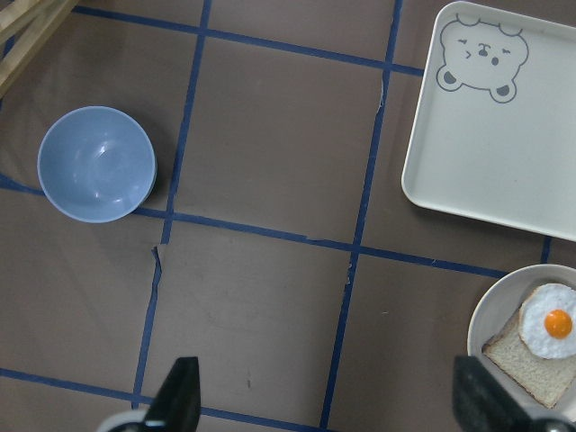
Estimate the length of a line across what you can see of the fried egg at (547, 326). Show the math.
Actual span ≈ 9.0 cm
Opposite edges: (547, 283), (547, 358)
Span in pixels = 358 − 283 = 75 px
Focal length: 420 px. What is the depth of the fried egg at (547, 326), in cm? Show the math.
Depth = focal length × actual span / span in pixels = 420 × 9.0 / 75 = 50.4 cm
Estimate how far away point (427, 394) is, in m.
0.53
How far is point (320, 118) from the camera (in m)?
0.53
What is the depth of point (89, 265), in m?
0.53
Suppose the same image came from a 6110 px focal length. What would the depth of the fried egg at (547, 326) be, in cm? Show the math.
Depth = focal length × actual span / span in pixels = 6110 × 9.0 / 75 = 733.2 cm
